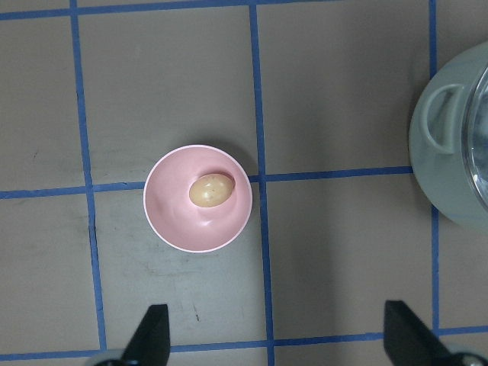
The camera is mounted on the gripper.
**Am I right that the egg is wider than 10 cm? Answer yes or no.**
No.

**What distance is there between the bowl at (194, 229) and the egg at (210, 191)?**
6.2 cm.

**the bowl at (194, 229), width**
13.5 cm.

